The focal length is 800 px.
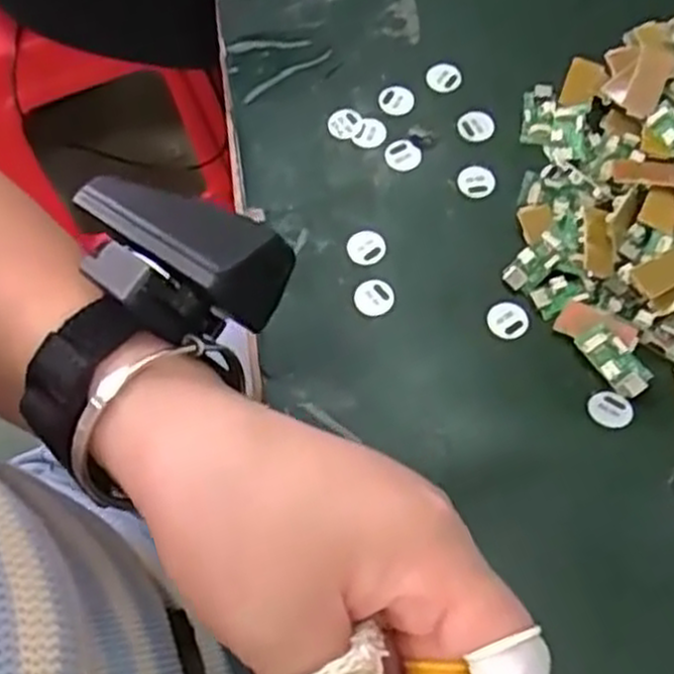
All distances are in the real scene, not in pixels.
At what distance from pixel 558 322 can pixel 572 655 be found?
132 millimetres

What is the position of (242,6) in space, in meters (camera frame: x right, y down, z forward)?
(-0.051, -0.177, 0.425)

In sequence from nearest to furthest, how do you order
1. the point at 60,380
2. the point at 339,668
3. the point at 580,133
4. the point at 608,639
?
the point at 339,668 < the point at 60,380 < the point at 608,639 < the point at 580,133

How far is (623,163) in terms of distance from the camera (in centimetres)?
37.1

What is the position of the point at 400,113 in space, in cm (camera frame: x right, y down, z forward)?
(3.1, -11.2, 39.7)

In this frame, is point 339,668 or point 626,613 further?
point 626,613

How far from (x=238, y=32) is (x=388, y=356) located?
0.650 ft

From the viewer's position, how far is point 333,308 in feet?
1.148

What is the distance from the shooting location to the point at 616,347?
0.329 meters

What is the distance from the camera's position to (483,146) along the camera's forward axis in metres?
0.389

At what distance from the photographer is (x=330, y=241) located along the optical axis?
1.193ft

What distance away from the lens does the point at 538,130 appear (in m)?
0.387

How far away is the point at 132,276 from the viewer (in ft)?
0.765

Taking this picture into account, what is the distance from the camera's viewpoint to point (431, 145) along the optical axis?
38.9 centimetres

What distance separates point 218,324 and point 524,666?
13.1 cm

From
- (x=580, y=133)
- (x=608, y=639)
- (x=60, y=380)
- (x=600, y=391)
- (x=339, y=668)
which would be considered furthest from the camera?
(x=580, y=133)

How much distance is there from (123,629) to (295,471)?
13.8 centimetres

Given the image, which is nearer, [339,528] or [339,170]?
[339,528]

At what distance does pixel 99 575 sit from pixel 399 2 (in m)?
0.323

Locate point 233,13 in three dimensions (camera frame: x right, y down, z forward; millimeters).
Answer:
(-55, -172, 421)

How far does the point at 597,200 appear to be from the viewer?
359mm

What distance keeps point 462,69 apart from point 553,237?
114 mm

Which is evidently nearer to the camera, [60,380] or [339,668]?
[339,668]
